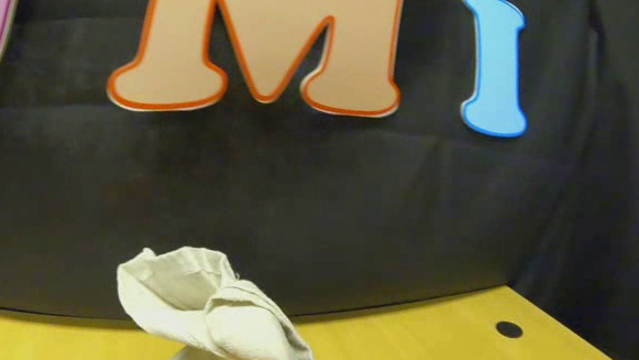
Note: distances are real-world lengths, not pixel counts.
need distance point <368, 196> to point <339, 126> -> Best guess: 0.112 metres.
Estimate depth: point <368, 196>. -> Maybe 0.447 metres.
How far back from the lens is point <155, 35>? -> It's about 0.283 metres away.
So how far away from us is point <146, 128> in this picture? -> Its depth is about 0.315 metres.
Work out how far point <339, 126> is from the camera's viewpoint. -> Estimated at 0.400 metres.
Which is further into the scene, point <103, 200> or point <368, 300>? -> Point <368, 300> is further away.
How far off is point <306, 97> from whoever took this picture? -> The camera is 0.372 metres from point <306, 97>.
